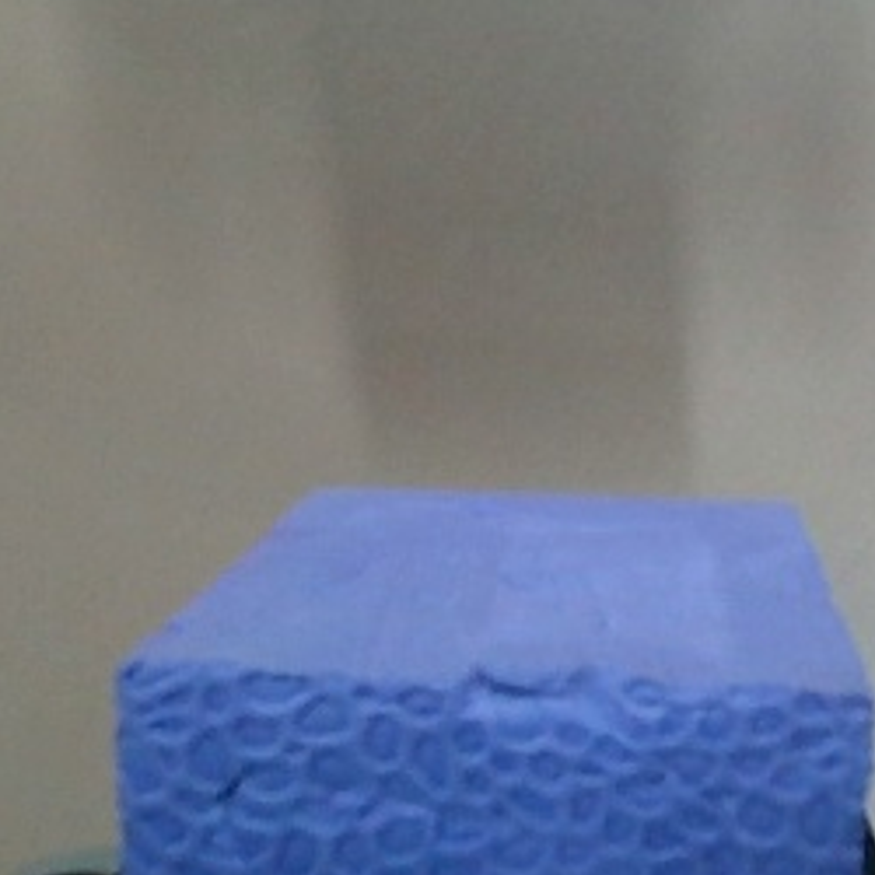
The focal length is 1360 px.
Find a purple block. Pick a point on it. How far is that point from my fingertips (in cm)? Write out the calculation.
Where the fingertips would meet: pixel (534, 829), depth: about 16.4 cm
Purple block: pixel (495, 775), depth: about 10.3 cm
Ahead = object depth - fingertip depth = 10.3 - 16.4 = -6.1 cm
Right of the fingertips: about 0.1 cm
Down from the fingertips: about -2.7 cm
Distance = sqrt(ahead^2 + right^2 + down^2) = sqrt((-6.1)^2 + 0.1^2 + (-2.7)^2) = 6.7 cm
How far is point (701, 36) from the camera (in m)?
0.25
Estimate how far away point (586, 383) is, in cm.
26.1
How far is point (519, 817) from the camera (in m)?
0.10
